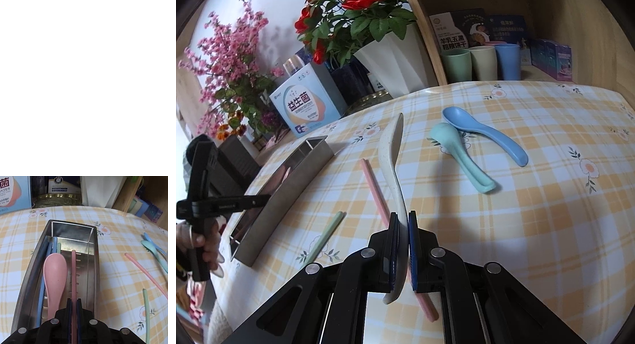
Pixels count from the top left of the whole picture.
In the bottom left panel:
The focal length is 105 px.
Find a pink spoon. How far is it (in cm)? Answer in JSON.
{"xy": [55, 277], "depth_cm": 15.1}
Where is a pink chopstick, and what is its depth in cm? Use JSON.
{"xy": [73, 277], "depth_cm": 15.0}
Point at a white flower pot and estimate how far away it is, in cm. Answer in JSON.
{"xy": [100, 186], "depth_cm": 24.5}
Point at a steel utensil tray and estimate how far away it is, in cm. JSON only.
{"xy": [92, 266], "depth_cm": 15.9}
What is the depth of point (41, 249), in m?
0.16
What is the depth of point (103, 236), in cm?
24.8
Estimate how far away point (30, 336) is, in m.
0.06
